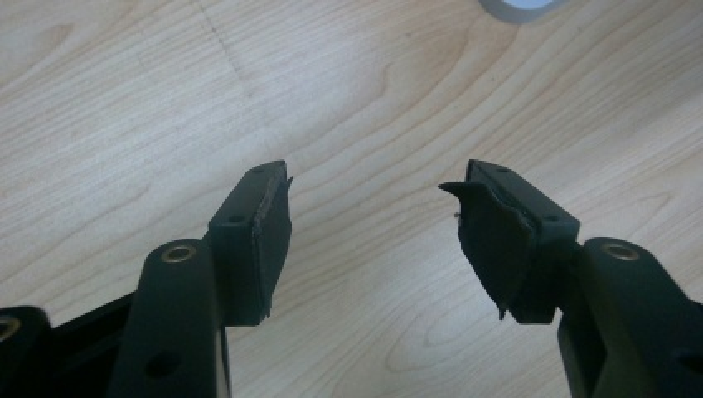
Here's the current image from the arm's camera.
the spot at pixel column 642, row 178 distance from lens = 7.5 inches.
est. distance the spot at pixel column 552, row 25 to the spot at pixel column 677, row 98 = 3.2 inches.
camera-to-spot at pixel column 274, row 87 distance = 7.2 inches.
